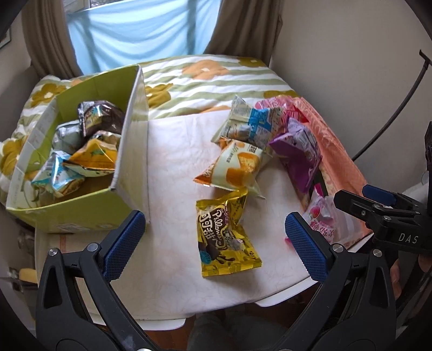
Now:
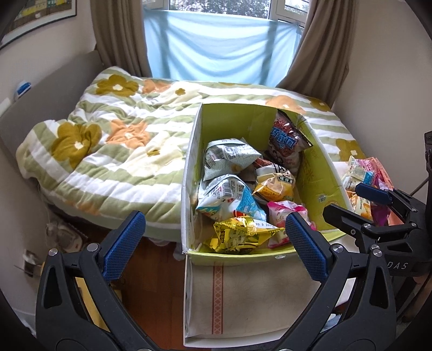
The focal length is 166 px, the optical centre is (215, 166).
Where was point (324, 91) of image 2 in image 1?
[258, 48]
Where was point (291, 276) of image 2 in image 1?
hidden
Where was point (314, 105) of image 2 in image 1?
[243, 63]
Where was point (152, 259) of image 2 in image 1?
hidden
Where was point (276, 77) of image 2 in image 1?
[203, 45]
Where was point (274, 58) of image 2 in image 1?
[198, 26]
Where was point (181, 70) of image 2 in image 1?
[109, 61]
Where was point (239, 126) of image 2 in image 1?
hidden
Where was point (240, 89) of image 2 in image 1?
[157, 65]
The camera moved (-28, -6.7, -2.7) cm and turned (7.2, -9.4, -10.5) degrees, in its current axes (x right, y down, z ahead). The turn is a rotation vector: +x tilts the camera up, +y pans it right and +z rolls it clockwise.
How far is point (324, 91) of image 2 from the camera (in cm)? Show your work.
Match in image 1: (258, 48)
Lens distortion: too large to triangulate
Depth ≈ 113.5 cm
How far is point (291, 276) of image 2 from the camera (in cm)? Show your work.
Match in image 1: hidden, so can't triangulate
Depth ≈ 23.0 cm
